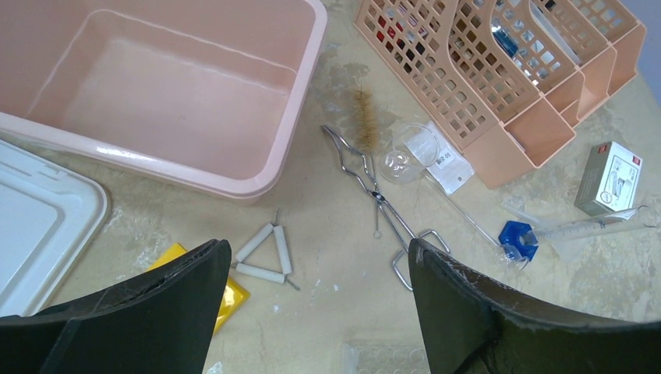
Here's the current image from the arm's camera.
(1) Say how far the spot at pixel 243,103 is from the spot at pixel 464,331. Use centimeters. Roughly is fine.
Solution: It comes to 40 cm.
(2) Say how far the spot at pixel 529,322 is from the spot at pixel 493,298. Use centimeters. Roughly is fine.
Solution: It comes to 2 cm.
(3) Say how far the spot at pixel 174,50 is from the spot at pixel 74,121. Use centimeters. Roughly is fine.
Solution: It comes to 14 cm.
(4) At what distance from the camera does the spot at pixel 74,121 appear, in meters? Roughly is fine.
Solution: 0.39 m, roughly.
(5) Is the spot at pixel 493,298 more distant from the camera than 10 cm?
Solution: no
